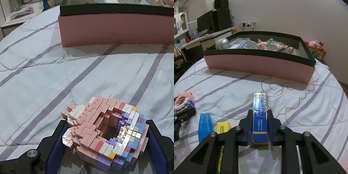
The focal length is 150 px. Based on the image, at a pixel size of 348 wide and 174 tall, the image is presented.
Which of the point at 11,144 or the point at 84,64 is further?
the point at 84,64

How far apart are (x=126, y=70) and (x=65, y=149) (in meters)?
0.104

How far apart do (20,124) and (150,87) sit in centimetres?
13.1

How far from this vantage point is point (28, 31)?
0.779 ft

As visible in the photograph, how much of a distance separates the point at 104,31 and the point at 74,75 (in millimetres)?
73

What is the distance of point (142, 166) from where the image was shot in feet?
0.315

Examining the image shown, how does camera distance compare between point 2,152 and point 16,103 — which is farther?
point 16,103

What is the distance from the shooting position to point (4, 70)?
17.4 centimetres

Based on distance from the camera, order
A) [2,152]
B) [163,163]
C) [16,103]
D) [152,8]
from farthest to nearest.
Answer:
1. [152,8]
2. [16,103]
3. [2,152]
4. [163,163]

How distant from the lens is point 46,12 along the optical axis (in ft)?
0.967

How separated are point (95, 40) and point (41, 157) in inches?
6.35

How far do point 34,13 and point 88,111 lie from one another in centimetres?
109.4

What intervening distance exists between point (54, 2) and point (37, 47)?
1.103 metres

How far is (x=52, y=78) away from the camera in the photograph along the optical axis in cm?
16.1

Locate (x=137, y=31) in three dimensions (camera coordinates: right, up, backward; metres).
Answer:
(0.066, 0.074, -0.187)

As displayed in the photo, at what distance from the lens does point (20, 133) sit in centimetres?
12.0

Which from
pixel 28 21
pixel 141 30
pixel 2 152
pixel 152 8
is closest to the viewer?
pixel 2 152

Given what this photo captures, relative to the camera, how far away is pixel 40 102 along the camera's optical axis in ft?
0.462

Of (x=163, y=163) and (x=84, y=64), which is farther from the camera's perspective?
(x=84, y=64)

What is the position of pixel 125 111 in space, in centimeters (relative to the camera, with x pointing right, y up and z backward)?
(2.6, -1.7, -10.2)

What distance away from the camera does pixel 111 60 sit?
17.6cm

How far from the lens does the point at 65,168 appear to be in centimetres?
10.0

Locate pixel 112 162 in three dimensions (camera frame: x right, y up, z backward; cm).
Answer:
(1.4, -4.5, -8.2)
